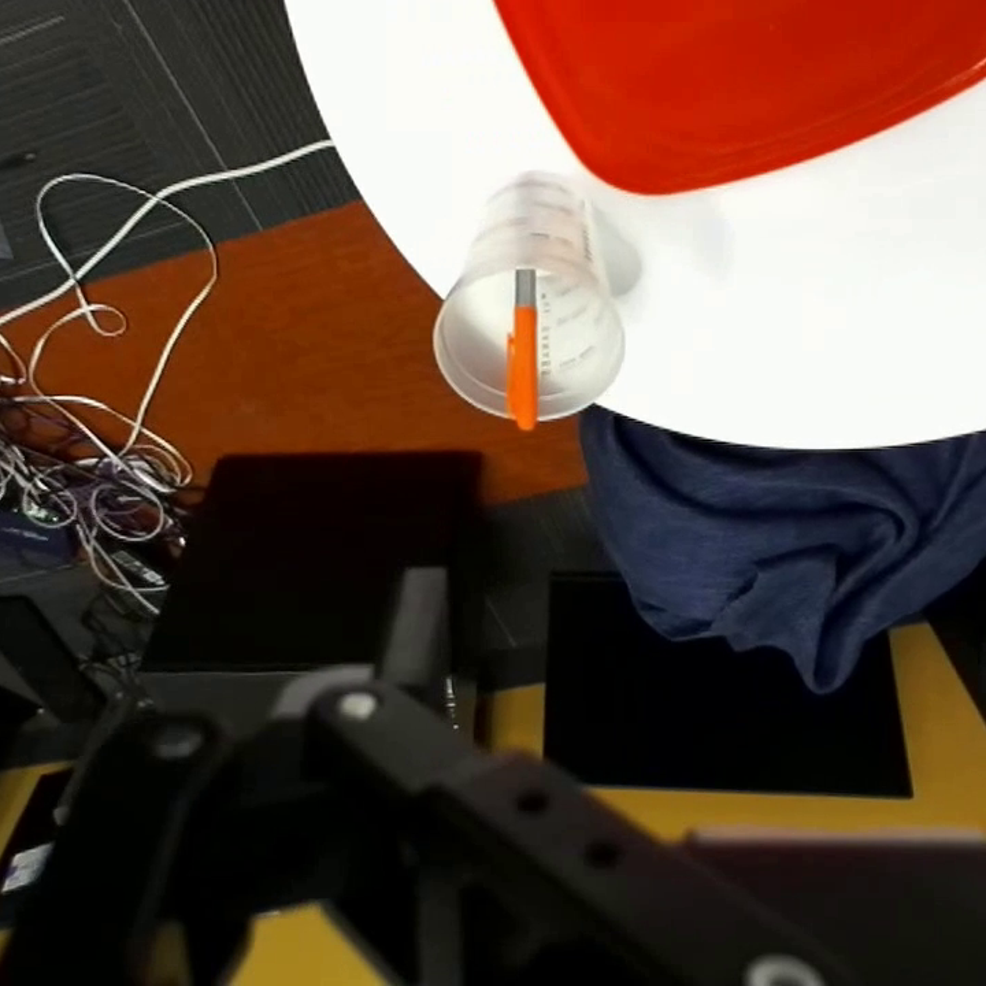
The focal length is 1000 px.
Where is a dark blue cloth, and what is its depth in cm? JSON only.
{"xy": [782, 549], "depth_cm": 82.9}
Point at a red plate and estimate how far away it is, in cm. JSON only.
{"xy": [703, 91], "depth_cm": 49.9}
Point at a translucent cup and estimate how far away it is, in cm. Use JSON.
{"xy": [545, 234], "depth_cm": 47.8}
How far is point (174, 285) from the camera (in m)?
1.39
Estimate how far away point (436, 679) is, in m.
0.13
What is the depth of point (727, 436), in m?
0.67
